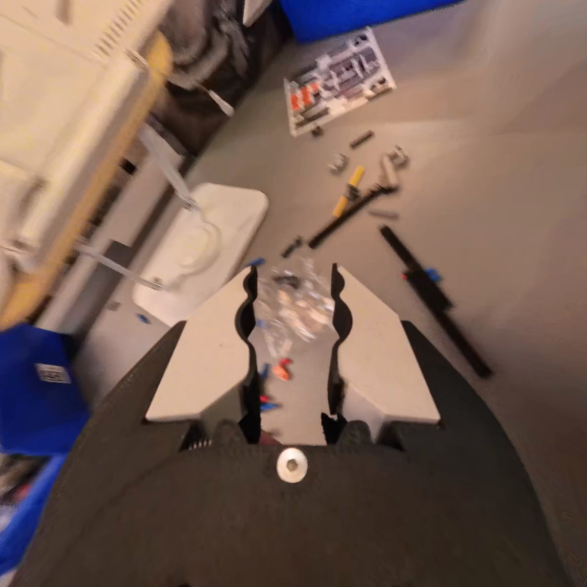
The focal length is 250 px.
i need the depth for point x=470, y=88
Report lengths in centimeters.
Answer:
roughly 28.1 cm
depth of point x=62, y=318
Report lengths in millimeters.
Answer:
roughly 465 mm
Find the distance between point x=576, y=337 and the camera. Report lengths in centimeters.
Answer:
roughly 17.4 cm
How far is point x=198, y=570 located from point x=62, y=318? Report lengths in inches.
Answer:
roughly 23.5 in
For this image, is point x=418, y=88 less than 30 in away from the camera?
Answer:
yes
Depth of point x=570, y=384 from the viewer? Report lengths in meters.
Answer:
roughly 0.167 m
